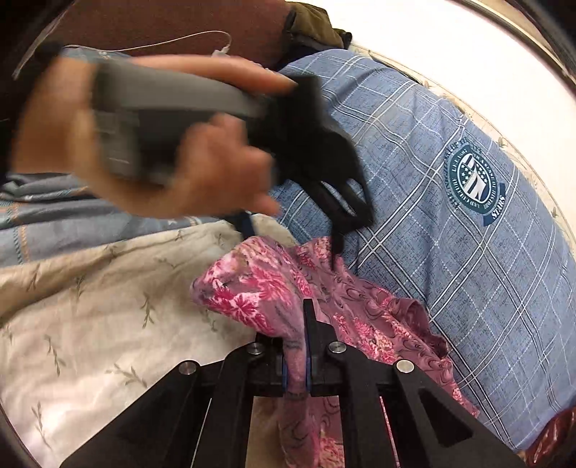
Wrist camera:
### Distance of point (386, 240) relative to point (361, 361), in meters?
0.277

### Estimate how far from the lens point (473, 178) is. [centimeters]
25.0

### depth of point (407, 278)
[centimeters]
29.4

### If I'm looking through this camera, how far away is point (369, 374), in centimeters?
6.3

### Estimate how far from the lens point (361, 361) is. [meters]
0.070

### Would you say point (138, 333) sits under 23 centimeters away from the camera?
yes

